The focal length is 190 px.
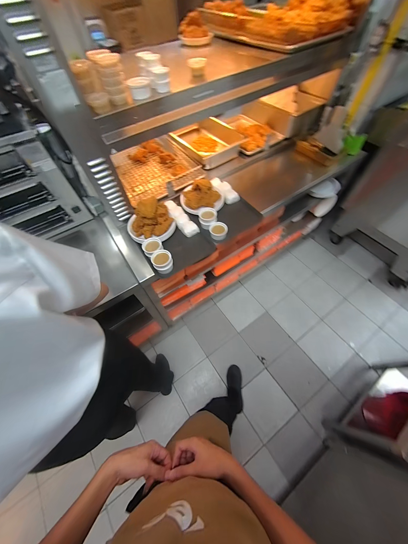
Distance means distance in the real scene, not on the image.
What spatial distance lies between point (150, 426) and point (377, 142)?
2.323 metres

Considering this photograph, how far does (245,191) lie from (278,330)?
3.440ft

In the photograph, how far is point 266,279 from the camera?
1.619 m

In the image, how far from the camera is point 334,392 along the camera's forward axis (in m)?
1.245

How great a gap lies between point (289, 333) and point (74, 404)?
4.596ft

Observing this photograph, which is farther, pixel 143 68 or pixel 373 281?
pixel 373 281

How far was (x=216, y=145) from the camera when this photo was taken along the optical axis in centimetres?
123.9

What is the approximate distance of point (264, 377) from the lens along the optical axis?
129.6cm

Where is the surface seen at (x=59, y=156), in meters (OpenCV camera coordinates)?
(-0.762, -0.608, 1.022)

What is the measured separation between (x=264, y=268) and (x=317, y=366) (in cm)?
80.6

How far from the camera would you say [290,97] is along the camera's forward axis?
1.242 metres

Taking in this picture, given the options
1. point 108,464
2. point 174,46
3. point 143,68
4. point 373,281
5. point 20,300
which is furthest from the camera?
point 373,281

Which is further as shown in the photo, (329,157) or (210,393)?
(210,393)

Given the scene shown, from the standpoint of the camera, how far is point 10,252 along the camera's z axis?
0.935 ft

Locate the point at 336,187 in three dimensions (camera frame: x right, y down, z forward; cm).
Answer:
(89.7, -57.1, 131.7)

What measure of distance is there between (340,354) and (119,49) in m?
3.249

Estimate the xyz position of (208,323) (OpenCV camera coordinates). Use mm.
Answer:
(35, 403, 1497)

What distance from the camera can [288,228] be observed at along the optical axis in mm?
1479

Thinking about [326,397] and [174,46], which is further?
[326,397]

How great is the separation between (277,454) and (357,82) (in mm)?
2164

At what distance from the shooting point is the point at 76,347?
1.291ft

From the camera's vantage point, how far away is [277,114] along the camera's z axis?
4.154 ft

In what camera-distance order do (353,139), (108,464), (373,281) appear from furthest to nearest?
(373,281) > (353,139) > (108,464)
